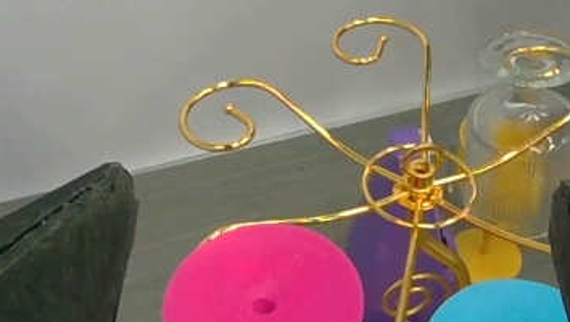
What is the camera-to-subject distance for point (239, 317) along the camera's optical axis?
27.1 centimetres

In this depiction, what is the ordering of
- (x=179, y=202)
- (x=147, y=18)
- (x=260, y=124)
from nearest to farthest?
1. (x=147, y=18)
2. (x=179, y=202)
3. (x=260, y=124)

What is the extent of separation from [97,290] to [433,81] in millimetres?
818

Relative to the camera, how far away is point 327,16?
80.0cm

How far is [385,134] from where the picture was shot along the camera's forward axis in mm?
861

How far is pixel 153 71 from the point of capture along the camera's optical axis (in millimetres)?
785

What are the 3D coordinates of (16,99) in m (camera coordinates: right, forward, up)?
(-0.281, 0.762, 0.067)

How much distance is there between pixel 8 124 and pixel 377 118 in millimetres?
430

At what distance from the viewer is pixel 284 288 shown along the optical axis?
0.912 feet

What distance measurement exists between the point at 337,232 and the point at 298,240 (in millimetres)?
455

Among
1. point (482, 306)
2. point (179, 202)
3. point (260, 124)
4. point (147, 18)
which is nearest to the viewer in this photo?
point (482, 306)

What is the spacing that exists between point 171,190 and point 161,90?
0.374 ft

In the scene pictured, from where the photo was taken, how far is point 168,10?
742mm

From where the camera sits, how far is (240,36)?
0.787m

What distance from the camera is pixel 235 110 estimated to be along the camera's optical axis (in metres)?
0.830

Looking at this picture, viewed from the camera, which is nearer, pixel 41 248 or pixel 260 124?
pixel 41 248

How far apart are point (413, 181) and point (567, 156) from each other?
120mm

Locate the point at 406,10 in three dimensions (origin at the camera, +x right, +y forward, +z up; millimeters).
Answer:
(148, 823, 183)

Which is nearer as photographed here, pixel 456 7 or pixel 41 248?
pixel 41 248

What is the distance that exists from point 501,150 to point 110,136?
0.543 metres

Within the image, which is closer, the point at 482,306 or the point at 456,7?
the point at 482,306

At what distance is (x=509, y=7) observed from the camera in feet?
2.830

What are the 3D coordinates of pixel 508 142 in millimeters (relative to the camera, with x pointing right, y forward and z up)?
(127, 385, 10)
